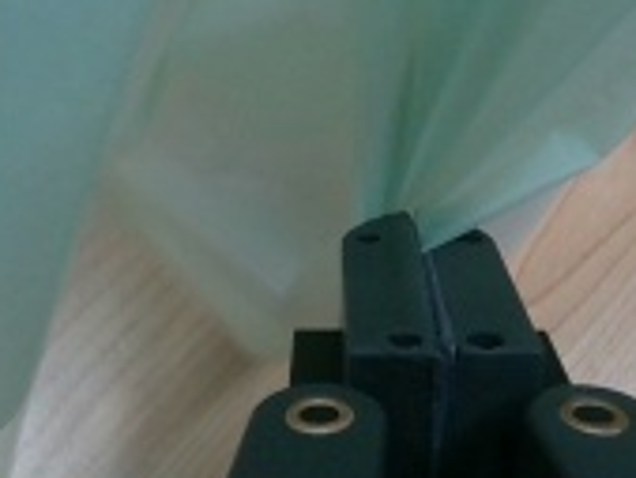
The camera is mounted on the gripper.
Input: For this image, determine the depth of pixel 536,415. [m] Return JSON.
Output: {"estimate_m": 0.074}
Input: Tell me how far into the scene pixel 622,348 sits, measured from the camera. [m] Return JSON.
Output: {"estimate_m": 0.172}
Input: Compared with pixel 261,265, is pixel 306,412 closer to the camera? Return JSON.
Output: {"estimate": true}
